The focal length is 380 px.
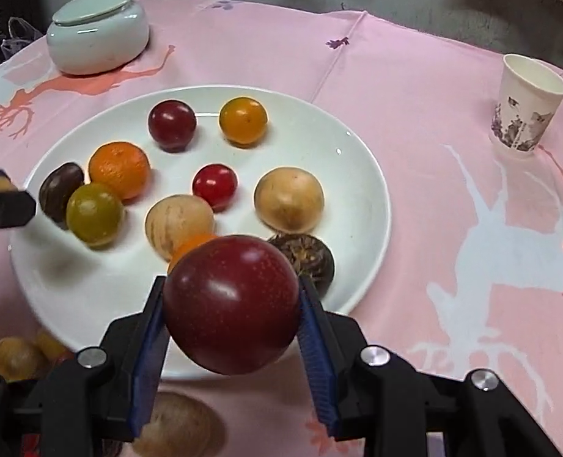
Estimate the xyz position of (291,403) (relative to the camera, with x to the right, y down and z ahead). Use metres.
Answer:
(0.007, 0.093, 0.185)

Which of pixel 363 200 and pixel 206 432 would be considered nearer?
pixel 206 432

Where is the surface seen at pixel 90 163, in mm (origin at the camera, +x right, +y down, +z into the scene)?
(-133, -44, 236)

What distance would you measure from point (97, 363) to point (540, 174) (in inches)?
14.66

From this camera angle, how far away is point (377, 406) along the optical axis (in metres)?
0.069

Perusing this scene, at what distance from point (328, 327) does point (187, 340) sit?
3.8cm

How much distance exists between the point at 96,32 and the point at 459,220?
1.386 ft

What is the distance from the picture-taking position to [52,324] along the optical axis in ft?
0.536

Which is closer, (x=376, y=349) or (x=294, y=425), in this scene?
(x=376, y=349)

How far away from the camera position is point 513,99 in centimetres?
28.0

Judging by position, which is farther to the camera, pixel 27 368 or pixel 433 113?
pixel 433 113

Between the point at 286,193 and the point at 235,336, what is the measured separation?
14.7cm

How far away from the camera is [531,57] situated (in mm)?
765

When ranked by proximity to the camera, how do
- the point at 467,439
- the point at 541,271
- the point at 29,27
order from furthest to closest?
the point at 29,27 → the point at 541,271 → the point at 467,439

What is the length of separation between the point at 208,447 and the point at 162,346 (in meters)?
0.104

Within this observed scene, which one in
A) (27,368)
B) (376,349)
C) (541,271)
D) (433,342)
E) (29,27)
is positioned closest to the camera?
(376,349)

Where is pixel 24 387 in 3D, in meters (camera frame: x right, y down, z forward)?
(-0.057, 0.039, 0.066)

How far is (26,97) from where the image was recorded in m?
0.359

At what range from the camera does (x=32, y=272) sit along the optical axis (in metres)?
0.191

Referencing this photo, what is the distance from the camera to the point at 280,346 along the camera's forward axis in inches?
4.01

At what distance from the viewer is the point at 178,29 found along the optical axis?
1.503 feet

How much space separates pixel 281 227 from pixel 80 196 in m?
0.129

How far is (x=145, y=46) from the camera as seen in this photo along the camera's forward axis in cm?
42.4
